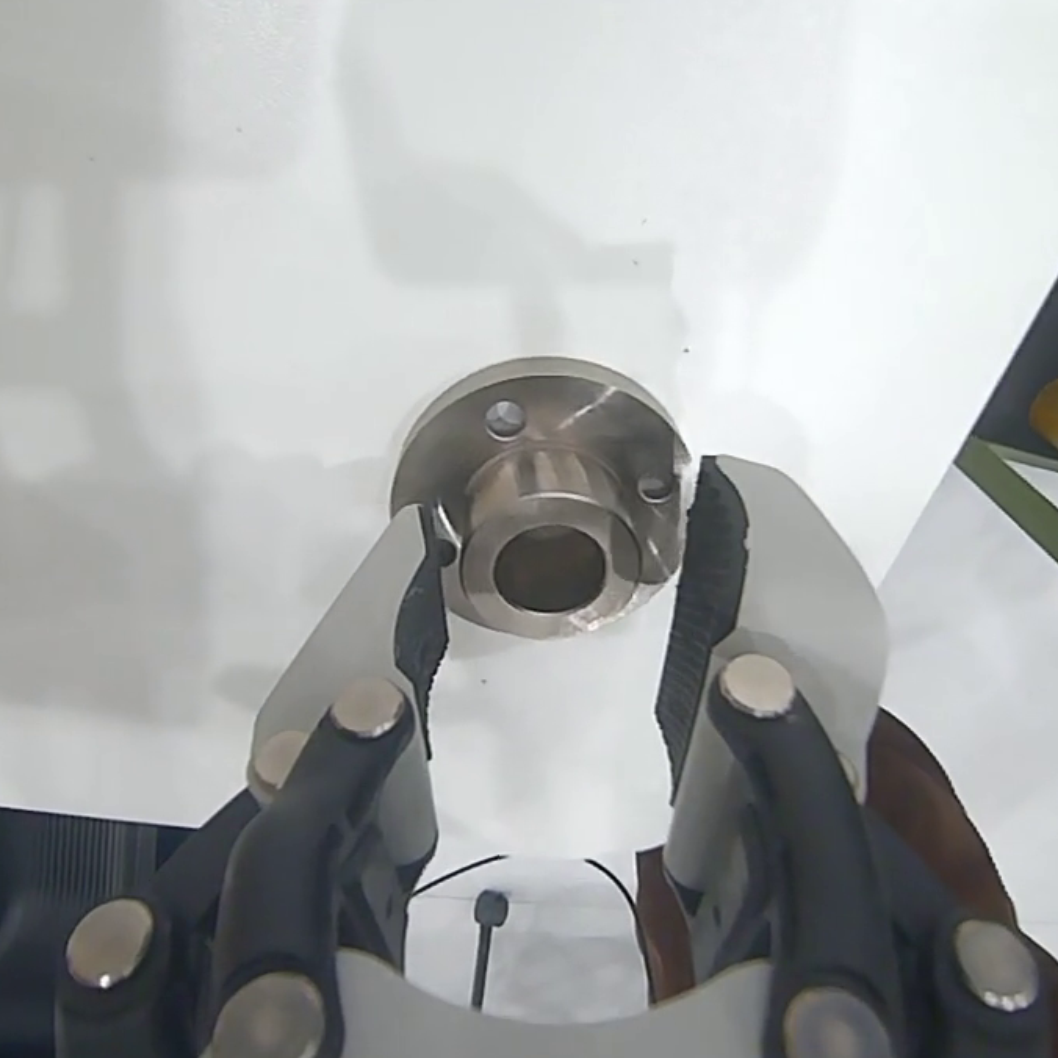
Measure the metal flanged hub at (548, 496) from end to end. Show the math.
Real size ≈ 4.6 cm
Endpoints: (477, 375), (619, 614)
Apparent size = √((619 − 477)² + (614 − 375)²) = 278 px
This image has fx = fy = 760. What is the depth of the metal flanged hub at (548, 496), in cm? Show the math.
Distance = focal length × real size ÷ apparent size = 760 × 4.6 ÷ 278 = 12.6 cm
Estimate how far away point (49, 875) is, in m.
0.65
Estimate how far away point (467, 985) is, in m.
1.32
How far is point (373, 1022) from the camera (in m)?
0.06
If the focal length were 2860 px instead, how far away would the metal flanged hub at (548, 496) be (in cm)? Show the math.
Distance = focal length × real size ÷ apparent size = 2860 × 4.6 ÷ 278 = 47.3 cm
